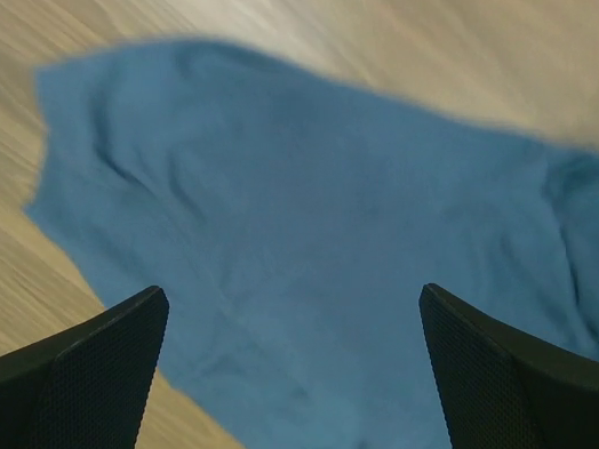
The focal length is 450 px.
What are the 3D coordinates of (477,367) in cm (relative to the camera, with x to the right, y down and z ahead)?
(3.9, 3.2, 9.8)

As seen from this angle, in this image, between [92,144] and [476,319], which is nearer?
[476,319]

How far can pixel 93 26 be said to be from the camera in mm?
304

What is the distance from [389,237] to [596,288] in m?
0.139

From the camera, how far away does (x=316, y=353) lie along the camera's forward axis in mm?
328

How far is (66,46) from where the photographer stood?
0.310 meters

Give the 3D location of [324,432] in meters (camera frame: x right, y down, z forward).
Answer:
(0.019, 0.159, 0.340)

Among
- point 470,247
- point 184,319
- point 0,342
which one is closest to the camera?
point 470,247

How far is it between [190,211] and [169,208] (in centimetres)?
1.5

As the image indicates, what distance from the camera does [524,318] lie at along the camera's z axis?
11.82 inches

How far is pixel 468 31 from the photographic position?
0.891 ft

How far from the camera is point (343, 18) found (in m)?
0.281

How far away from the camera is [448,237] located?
298 millimetres

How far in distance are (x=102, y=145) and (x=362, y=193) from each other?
0.185 metres

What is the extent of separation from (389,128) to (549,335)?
0.177 m

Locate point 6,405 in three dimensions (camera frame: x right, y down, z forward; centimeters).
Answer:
(-4.7, 2.9, 7.2)

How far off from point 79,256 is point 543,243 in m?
0.328

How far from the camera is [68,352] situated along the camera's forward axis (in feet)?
0.301

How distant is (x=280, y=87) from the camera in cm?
29.4

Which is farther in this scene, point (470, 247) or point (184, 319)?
point (184, 319)

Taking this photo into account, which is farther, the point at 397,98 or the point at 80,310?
the point at 80,310

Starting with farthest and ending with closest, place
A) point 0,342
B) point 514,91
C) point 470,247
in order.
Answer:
point 0,342 > point 470,247 > point 514,91

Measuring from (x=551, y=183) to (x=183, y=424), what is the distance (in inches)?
12.68
